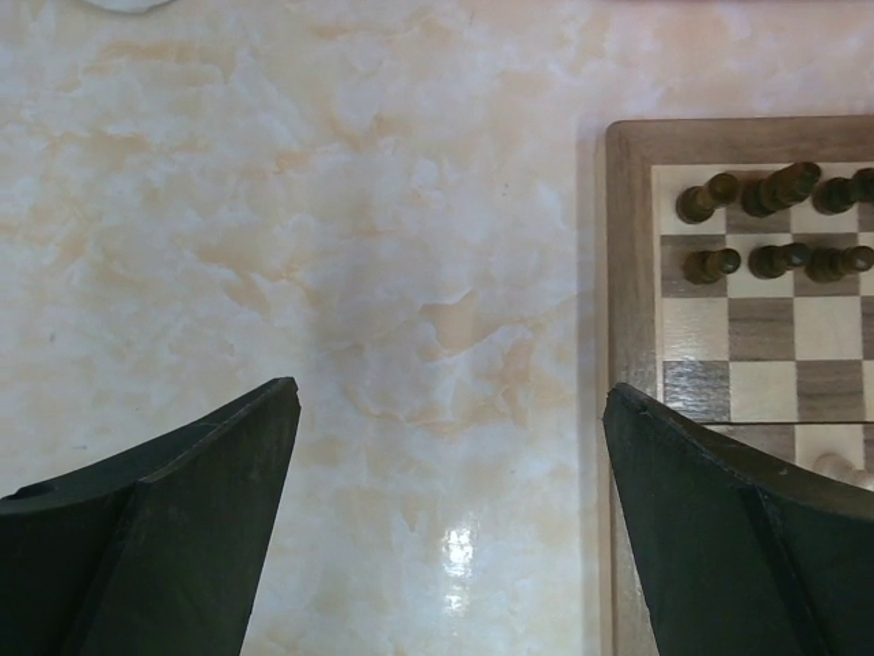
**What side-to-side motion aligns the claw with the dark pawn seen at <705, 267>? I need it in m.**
right by 0.113 m

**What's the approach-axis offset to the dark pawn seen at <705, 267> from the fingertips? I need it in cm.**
approximately 9.0 cm

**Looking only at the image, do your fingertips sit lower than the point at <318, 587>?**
no

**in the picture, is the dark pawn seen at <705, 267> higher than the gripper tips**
yes

